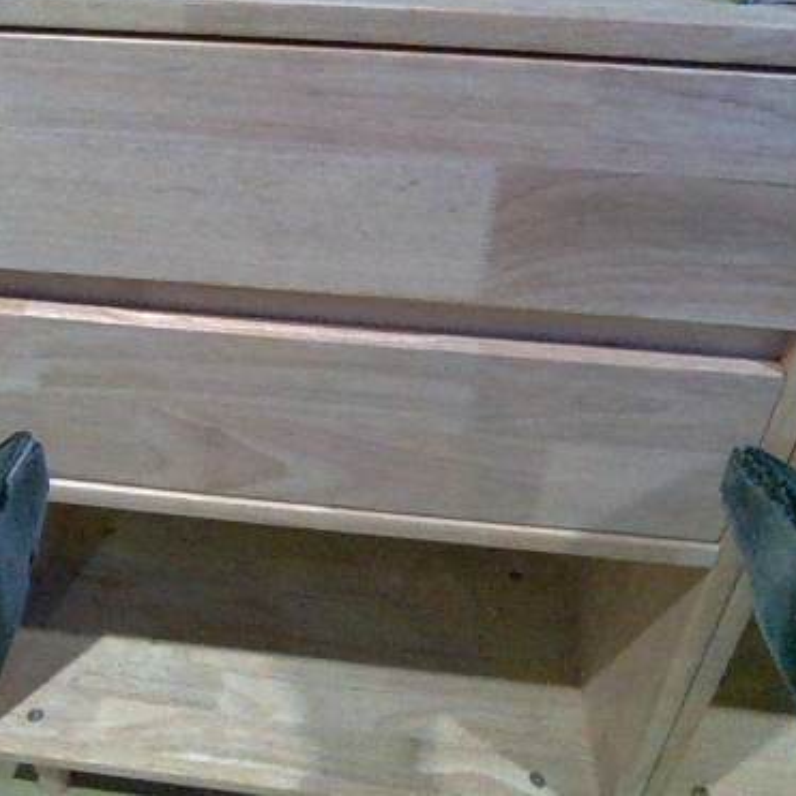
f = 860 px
1. How far apart are the jaw tips and the drawer fronts located at column 307, row 177? (Unit: inches)
12.8 inches
